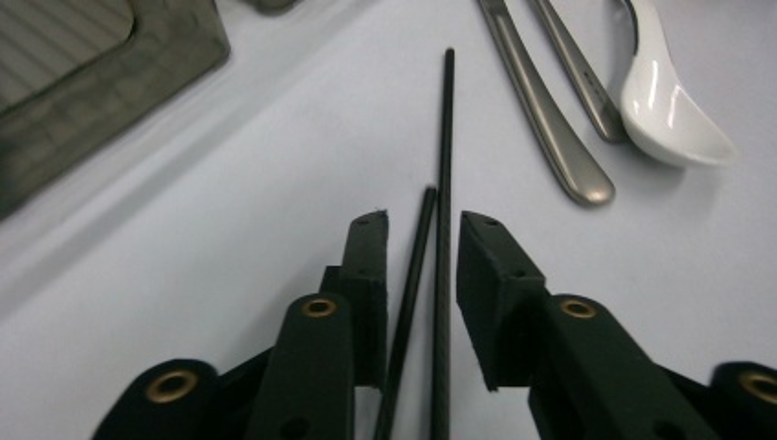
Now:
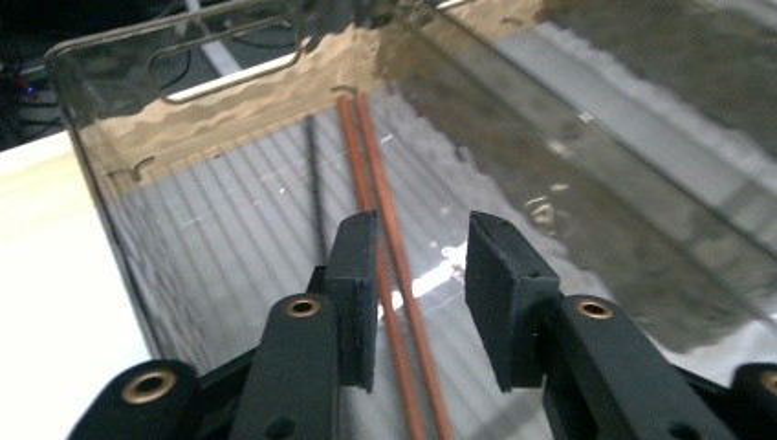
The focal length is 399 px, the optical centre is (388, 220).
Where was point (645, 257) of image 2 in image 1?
out of view
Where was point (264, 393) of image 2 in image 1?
on the gripper
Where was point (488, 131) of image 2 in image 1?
out of view
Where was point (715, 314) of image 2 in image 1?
out of view
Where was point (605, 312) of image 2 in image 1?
on the gripper
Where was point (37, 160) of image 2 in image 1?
out of view
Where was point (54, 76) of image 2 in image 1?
out of view
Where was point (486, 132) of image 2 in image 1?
out of view
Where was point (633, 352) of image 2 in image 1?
on the gripper
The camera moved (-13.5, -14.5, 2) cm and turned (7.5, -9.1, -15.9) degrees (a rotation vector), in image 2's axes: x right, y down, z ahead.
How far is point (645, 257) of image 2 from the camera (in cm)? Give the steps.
Match in image 1: out of view, so can't triangulate
Depth ≈ 14.6 cm
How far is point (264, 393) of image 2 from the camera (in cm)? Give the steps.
Match in image 1: it moves with the camera, so can't triangulate
Depth ≈ 5.2 cm
